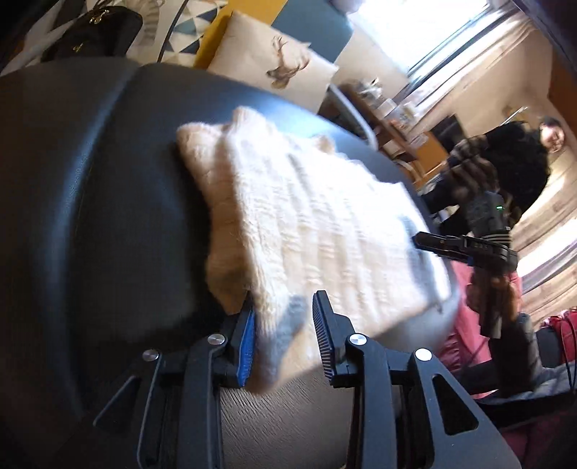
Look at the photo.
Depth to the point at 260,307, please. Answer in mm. 106 mm
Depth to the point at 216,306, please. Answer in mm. 135 mm
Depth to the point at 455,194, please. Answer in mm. 845 mm
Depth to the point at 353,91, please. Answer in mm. 1062 mm
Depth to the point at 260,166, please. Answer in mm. 170 mm
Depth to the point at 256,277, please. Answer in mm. 114 mm
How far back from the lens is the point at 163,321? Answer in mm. 111 mm
